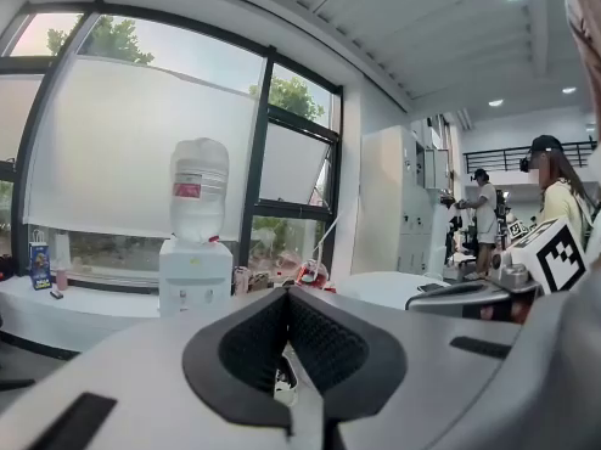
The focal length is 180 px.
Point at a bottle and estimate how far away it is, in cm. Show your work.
Pixel: (198, 163)
Edge pixels: (173, 190), (226, 191)
Size in pixels = sqrt((226 - 173)^2 + (191 - 190)^2) = 53 px
True size ≈ 22.2 cm
Depth = focal length * true size / size in pixels = 180 * 22.2 / 53 = 75.4 cm
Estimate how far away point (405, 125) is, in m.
2.32
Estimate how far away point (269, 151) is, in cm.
154.5
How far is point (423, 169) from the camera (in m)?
1.59
